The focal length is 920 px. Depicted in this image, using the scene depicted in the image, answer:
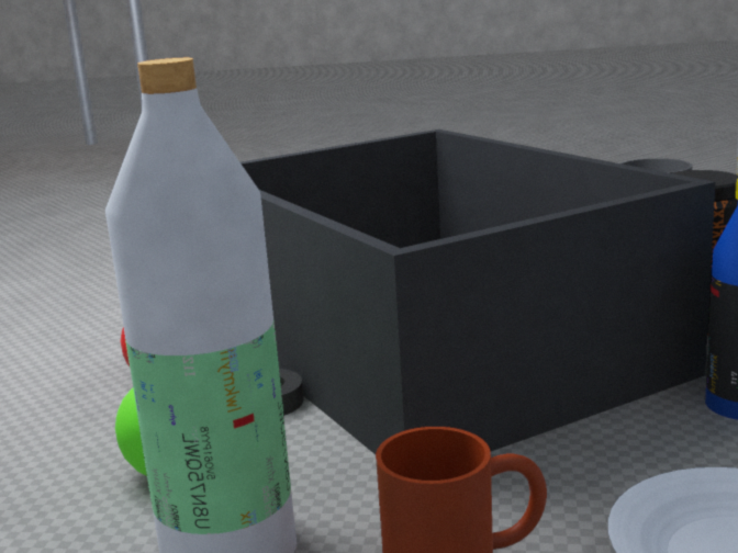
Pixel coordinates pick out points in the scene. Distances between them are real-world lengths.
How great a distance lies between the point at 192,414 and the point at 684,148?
141.1 cm

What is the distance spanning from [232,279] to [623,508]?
0.286 metres

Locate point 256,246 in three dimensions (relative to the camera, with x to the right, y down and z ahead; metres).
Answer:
(-0.064, -0.017, 0.518)

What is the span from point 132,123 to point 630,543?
224.1 centimetres

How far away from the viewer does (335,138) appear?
2.080m

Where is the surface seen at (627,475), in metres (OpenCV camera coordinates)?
(0.182, 0.140, 0.652)

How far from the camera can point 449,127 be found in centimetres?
211.6

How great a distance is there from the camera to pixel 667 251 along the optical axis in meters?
0.737

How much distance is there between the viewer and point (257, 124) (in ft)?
7.780

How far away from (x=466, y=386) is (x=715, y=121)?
1509 mm

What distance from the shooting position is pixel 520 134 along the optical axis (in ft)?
6.471

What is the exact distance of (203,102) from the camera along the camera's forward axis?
290.0 cm

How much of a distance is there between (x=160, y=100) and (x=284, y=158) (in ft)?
1.601

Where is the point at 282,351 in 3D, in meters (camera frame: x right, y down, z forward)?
(-0.078, 0.068, 0.831)

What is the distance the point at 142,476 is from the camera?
69.2 centimetres

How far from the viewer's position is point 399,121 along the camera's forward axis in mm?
2261

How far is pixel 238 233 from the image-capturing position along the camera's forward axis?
503 millimetres
